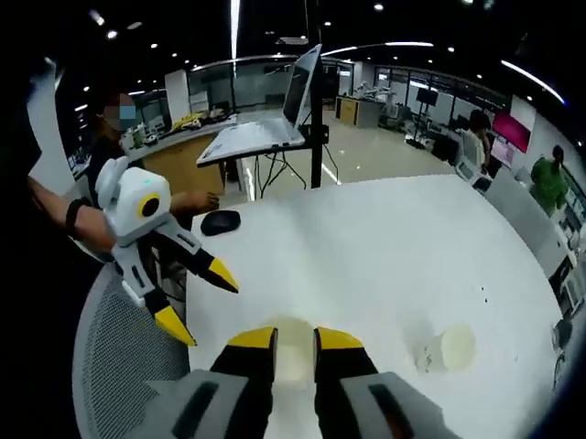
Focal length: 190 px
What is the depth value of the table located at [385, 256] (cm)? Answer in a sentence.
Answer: That's 36.7cm.
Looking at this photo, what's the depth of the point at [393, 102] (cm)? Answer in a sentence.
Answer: The camera is 358.0cm from the point at [393, 102].
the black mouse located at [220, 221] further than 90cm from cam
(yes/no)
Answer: no
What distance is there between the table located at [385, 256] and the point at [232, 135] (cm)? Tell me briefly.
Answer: About 55.3cm.
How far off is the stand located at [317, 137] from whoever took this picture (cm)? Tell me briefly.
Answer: About 54.0cm.
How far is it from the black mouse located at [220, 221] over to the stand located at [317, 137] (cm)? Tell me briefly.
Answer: Best guess: 38.3cm.
